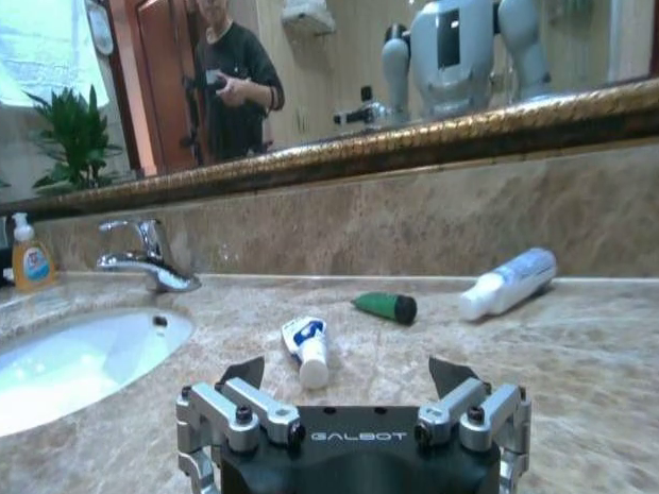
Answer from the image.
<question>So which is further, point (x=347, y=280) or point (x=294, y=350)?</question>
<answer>point (x=347, y=280)</answer>
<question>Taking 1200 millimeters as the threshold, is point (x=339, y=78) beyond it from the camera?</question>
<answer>yes</answer>
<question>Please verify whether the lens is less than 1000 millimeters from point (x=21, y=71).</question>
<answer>no</answer>
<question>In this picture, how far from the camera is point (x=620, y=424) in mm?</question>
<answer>247 millimeters</answer>
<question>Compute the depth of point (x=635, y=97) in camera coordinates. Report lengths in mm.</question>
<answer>390 millimeters</answer>
